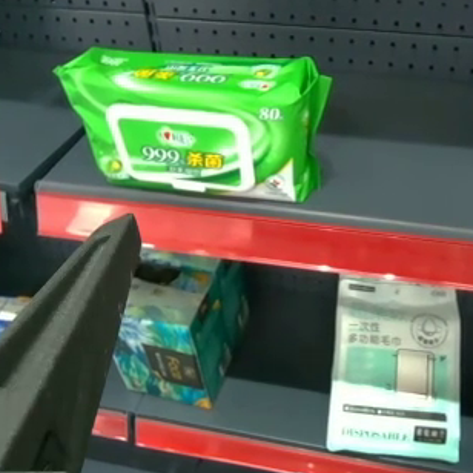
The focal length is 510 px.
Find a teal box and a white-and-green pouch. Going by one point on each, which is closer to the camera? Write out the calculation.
Teal box: pixel (177, 330), depth ≈ 61.5 cm
White-and-green pouch: pixel (393, 364), depth ≈ 69.2 cm
Comparison: 61.5 < 69.2
Answer: teal box
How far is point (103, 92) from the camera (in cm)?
38.7
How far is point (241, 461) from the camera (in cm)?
71.0
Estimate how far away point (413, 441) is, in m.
0.658
